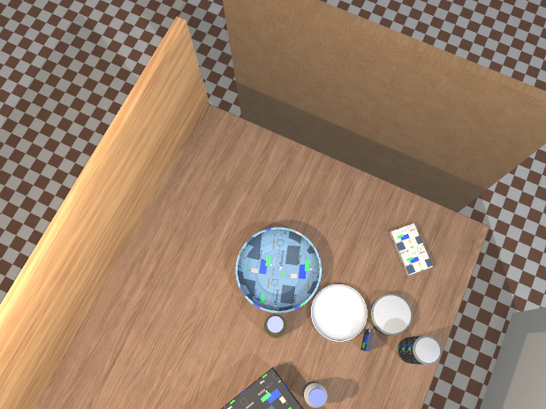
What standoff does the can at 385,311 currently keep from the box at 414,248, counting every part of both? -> ~2 inches
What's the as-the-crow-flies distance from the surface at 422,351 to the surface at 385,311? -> ~5 inches
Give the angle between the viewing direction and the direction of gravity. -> ~16 deg
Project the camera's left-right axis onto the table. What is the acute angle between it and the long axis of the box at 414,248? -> ~71 deg
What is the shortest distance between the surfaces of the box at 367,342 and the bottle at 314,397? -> ~4 inches
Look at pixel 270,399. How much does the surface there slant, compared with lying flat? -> ~0 deg
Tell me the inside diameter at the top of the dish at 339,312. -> ~5 inches
